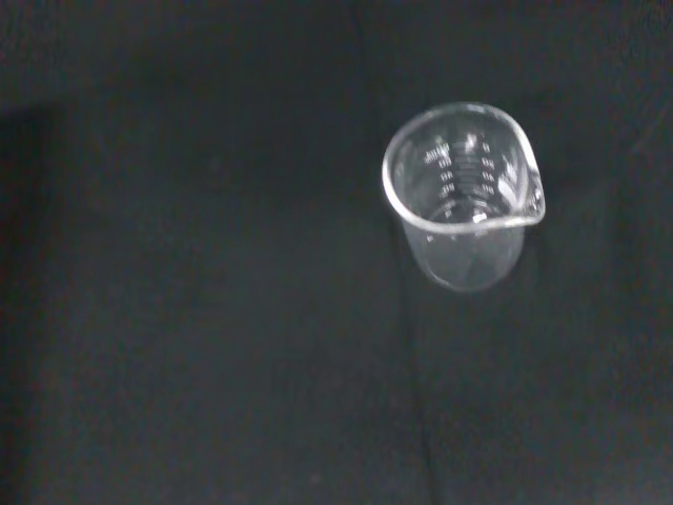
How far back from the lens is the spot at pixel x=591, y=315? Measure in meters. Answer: Its depth is about 0.279 meters.
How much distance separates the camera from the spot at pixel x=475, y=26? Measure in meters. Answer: About 0.346 meters from the camera.
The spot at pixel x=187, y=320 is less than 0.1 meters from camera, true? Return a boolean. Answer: False
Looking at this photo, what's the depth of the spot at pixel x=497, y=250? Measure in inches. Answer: 10.0 inches.
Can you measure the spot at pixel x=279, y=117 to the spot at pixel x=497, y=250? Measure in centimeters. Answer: Roughly 15.5 centimeters.
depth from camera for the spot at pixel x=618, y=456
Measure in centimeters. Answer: Somewhere near 25.7 centimeters.
